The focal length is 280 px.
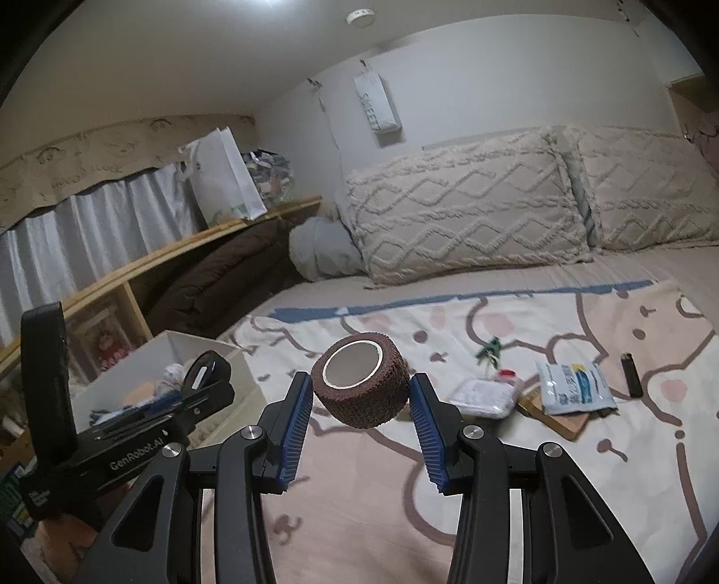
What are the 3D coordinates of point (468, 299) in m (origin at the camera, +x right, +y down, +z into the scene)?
(0.174, -0.015, 0.434)

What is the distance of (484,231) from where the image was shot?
0.648m

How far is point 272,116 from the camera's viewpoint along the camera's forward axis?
3.929 ft

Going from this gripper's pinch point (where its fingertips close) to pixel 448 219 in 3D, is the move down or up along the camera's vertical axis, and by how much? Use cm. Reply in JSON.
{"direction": "up", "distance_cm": 27.4}

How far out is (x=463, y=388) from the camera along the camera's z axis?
0.926 ft

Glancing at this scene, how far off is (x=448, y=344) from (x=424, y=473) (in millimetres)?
221

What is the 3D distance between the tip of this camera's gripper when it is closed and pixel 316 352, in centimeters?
39.6

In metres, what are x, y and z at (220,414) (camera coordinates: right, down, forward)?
(-0.187, 0.139, 0.314)

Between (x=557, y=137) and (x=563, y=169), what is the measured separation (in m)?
0.111

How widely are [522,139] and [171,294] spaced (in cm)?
105.8

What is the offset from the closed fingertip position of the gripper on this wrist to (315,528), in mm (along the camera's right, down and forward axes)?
(-44, 165, 64)

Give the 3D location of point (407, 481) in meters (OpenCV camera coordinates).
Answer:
(0.042, 0.160, 0.220)

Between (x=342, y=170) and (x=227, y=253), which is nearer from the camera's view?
(x=227, y=253)

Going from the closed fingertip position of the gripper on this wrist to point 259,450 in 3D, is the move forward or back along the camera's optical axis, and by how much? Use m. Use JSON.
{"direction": "back", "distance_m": 0.059}

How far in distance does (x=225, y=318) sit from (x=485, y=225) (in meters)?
0.775

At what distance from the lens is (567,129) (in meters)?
0.514

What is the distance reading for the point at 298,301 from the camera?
2.793 ft

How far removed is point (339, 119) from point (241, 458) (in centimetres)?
139.1

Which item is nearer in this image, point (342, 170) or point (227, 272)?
point (227, 272)

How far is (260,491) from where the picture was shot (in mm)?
65

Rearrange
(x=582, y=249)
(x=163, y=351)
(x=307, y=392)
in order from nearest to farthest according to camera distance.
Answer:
1. (x=307, y=392)
2. (x=163, y=351)
3. (x=582, y=249)

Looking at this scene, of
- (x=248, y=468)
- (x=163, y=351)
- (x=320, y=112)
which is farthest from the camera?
(x=320, y=112)

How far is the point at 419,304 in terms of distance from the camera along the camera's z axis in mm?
480

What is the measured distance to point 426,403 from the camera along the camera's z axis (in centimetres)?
9.7

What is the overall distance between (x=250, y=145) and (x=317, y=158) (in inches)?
16.45

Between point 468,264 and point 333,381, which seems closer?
point 333,381

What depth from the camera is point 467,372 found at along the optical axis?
0.340m
